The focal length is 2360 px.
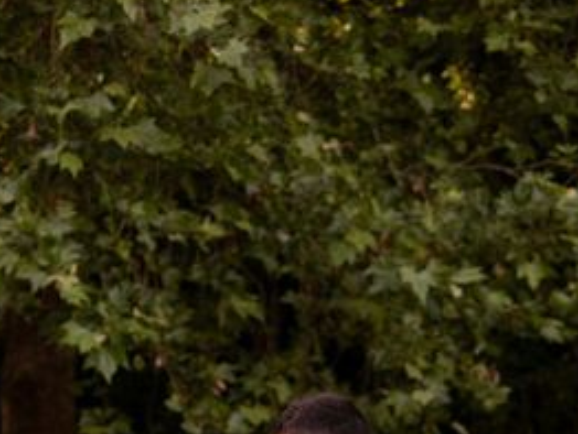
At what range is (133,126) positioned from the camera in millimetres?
9295

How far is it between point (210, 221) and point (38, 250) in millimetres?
1548

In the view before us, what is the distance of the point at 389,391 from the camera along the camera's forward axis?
34.9 ft

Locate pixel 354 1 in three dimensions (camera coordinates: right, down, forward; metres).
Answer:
(0.36, -1.20, 13.11)

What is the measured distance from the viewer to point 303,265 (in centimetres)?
1061

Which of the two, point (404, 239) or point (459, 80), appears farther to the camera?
point (459, 80)

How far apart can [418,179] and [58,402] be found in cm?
237

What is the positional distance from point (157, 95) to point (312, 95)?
1.86m

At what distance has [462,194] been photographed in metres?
11.0

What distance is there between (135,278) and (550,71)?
2.66 metres

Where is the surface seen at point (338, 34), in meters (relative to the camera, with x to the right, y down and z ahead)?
(0.25, -0.91, 11.72)

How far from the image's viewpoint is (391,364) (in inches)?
415

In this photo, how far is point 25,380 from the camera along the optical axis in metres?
12.3

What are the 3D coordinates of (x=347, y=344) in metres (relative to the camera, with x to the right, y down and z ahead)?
(0.27, 0.60, 11.15)

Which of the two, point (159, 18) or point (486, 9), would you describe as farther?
point (486, 9)

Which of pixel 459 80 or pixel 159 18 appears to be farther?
pixel 459 80

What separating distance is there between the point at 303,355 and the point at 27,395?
198 centimetres

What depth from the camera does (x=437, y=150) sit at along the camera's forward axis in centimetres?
1175

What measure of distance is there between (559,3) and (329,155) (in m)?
2.33

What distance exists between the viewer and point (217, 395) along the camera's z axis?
10605mm

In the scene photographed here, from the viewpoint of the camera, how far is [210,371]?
10.4 meters
